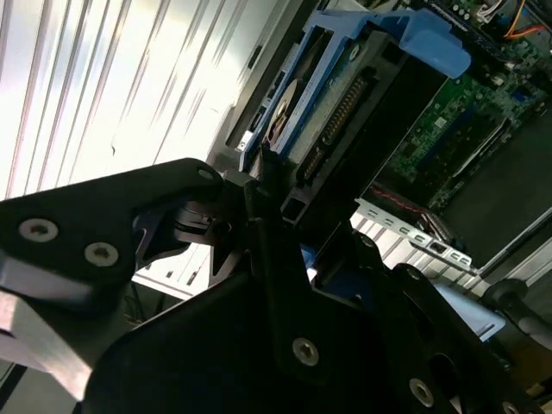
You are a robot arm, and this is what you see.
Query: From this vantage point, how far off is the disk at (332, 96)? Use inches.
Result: 4.9 inches
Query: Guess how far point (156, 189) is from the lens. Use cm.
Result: 9.2 centimeters
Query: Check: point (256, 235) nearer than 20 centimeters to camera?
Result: yes
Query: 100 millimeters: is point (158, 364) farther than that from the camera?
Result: no
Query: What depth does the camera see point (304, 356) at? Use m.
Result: 0.064 meters
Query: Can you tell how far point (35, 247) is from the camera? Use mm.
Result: 62 millimeters
